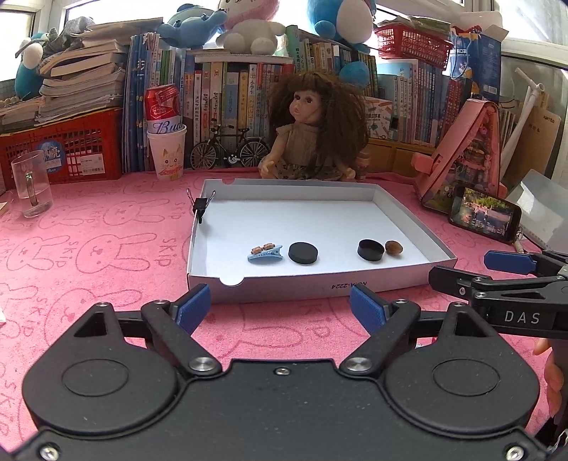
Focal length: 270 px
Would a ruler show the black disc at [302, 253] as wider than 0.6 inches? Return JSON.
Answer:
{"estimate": true}
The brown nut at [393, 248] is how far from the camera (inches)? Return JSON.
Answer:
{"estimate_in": 12.7}
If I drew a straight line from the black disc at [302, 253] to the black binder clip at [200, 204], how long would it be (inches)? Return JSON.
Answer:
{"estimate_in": 5.6}
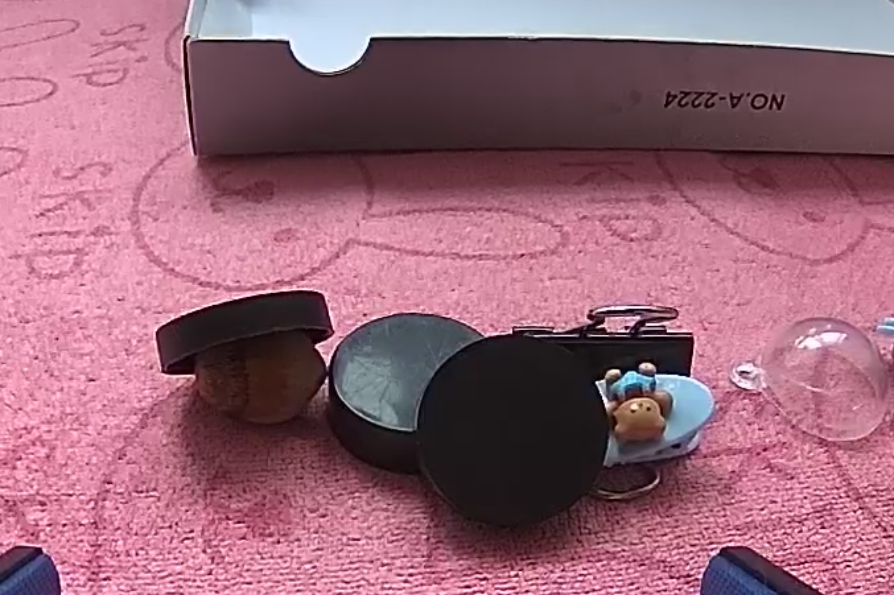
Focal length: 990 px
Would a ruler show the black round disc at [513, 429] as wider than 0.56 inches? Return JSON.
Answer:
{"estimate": true}
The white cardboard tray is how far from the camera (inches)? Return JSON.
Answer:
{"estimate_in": 14.0}
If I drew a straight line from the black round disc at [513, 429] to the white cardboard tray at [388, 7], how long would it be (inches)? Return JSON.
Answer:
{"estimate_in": 9.2}
